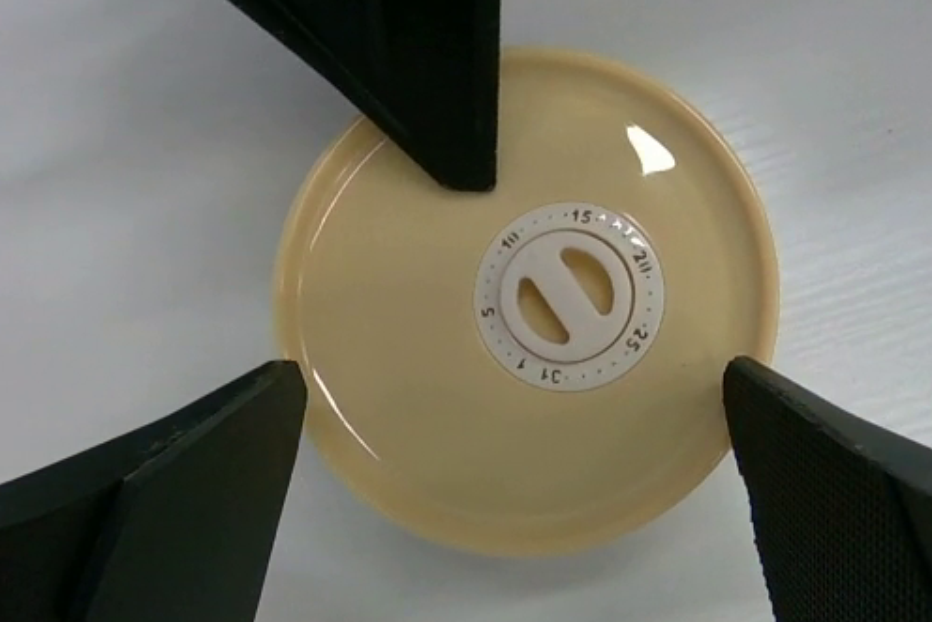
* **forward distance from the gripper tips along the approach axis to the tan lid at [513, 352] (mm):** 13
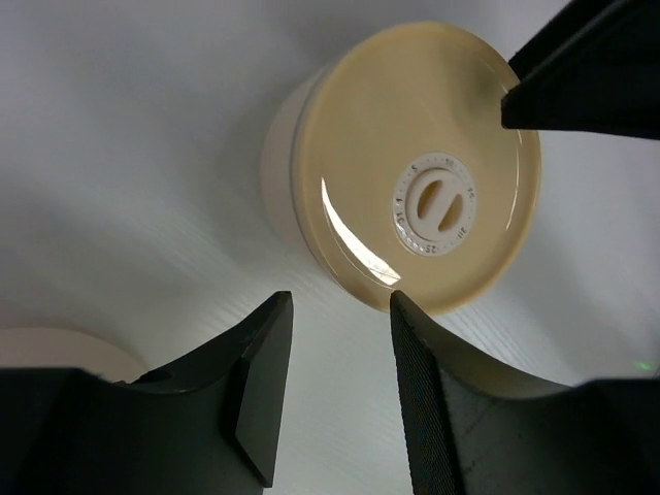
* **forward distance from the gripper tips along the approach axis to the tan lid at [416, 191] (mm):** 35
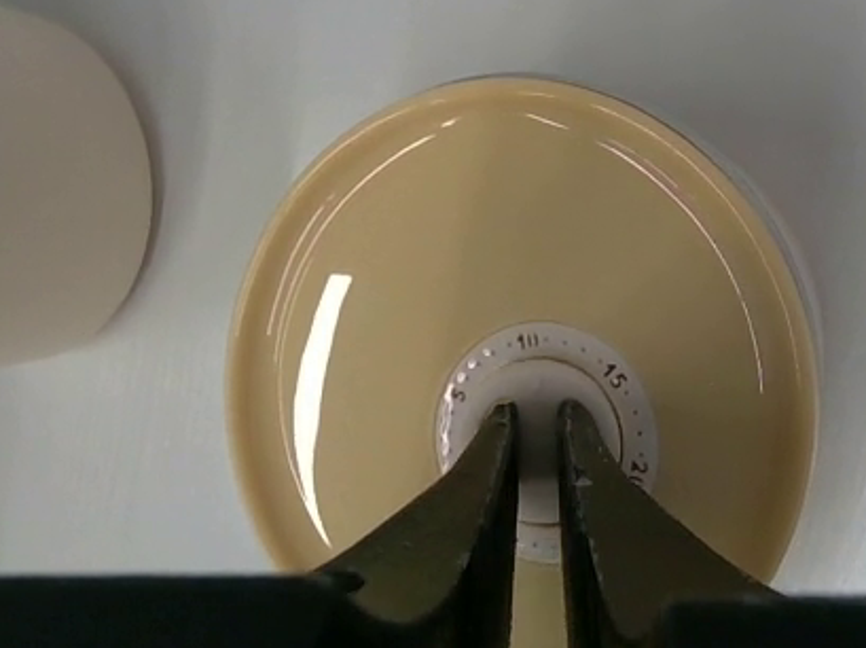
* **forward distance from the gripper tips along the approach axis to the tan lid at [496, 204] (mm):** 27
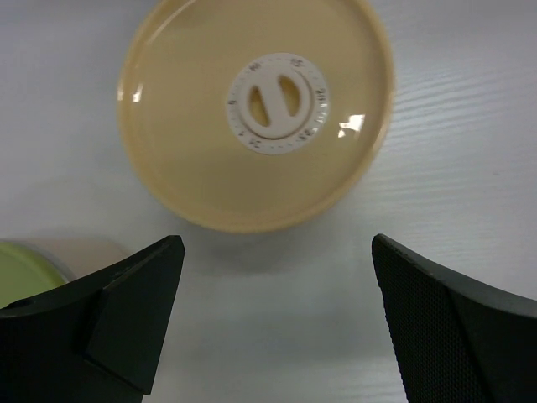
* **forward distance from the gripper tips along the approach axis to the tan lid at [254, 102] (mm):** 36
